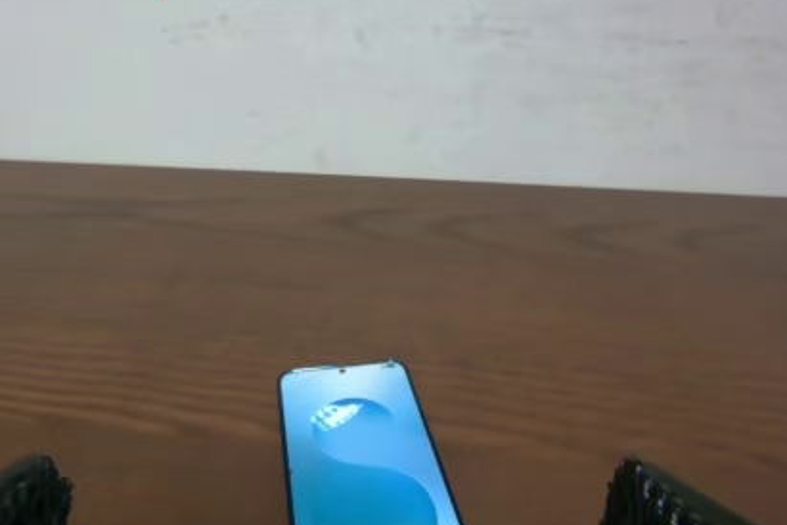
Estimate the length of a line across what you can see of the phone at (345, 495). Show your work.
Actual size ≈ 7.3 cm
Opposite edges: (290, 501), (446, 486)
Size in the image = √((446 - 290)² + (501 - 486)²) = 157 px
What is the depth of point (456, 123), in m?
0.58
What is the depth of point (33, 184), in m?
0.58
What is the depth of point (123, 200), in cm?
55.9
